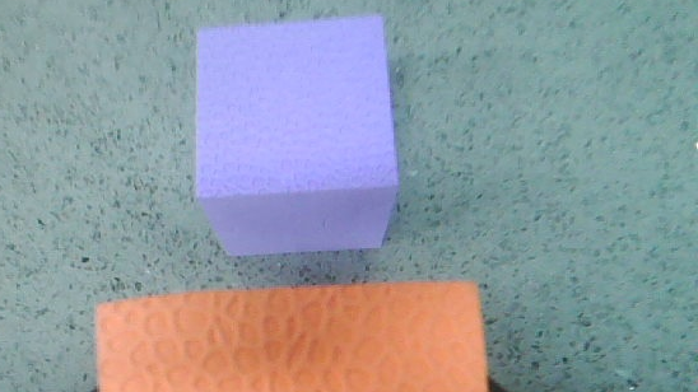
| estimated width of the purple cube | 5.9 cm. |
